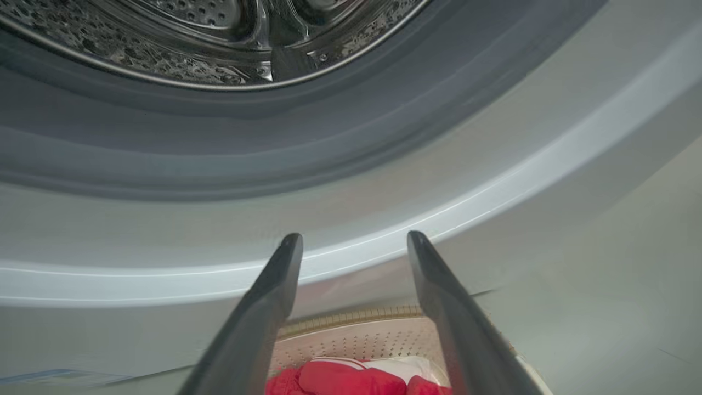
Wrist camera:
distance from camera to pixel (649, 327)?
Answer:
35.1 centimeters
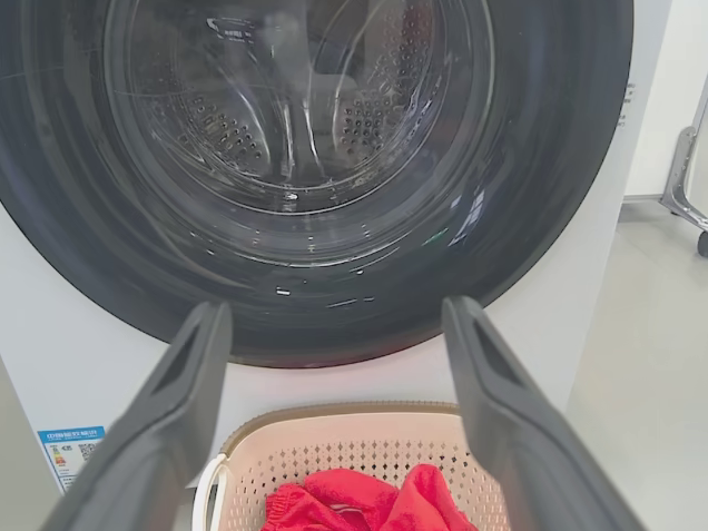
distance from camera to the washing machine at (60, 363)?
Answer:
46.4 centimeters
